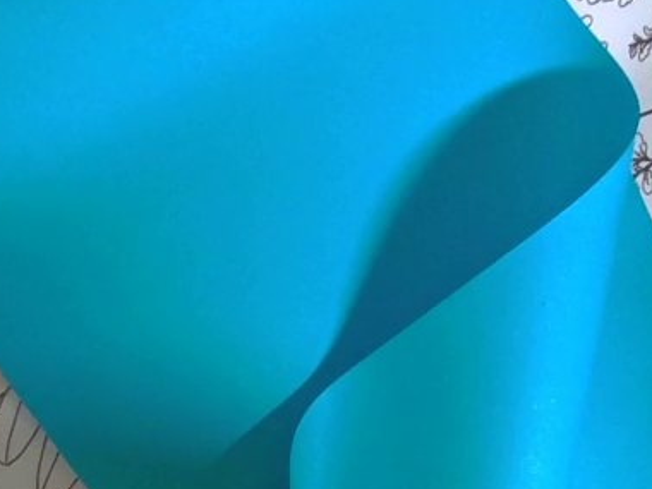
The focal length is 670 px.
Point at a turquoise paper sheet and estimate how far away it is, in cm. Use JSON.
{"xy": [191, 163], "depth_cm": 8.7}
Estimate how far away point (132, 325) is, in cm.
8.6
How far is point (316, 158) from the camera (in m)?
0.092
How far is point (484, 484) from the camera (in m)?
0.102
